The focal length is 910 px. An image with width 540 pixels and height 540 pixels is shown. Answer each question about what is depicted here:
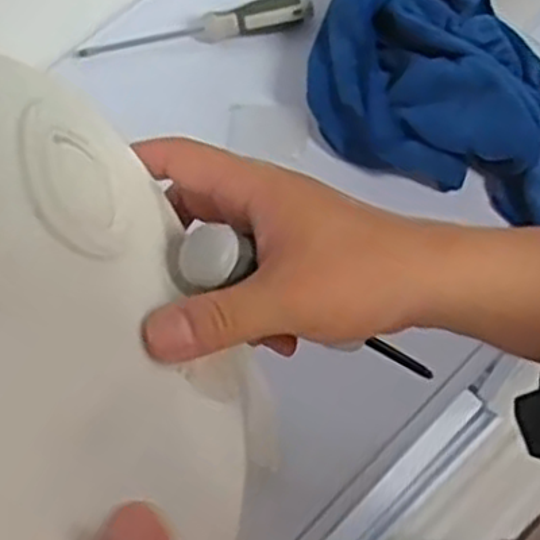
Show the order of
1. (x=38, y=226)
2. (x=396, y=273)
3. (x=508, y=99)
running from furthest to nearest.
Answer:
(x=508, y=99) → (x=396, y=273) → (x=38, y=226)

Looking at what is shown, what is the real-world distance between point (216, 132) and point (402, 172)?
0.15m

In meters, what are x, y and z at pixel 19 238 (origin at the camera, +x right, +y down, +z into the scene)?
(-0.081, -0.010, 0.295)

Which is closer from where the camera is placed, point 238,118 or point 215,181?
point 215,181

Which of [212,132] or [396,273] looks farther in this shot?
[212,132]

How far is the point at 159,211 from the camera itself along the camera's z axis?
39.1 centimetres

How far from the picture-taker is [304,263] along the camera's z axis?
34.6 cm

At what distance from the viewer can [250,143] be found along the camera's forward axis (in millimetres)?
700

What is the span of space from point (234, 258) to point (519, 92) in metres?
0.34

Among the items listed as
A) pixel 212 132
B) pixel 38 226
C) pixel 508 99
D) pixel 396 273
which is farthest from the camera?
pixel 212 132

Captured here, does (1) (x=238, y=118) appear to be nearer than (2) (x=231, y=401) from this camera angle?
No

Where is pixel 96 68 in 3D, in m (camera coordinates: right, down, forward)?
(-0.137, -0.159, 0.712)

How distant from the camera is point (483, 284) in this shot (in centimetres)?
37.3

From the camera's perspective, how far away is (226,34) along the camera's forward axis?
730 millimetres

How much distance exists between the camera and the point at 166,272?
1.235 feet

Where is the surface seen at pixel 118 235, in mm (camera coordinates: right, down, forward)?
(-58, -13, 346)

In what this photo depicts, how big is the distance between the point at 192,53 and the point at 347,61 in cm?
13.9

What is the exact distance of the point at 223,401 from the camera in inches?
15.06

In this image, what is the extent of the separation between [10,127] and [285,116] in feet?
1.38

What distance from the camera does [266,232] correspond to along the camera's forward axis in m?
0.37

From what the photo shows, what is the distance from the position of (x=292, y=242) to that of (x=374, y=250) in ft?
0.11

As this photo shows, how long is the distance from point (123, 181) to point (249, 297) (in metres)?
0.07

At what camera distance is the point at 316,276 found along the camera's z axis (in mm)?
348
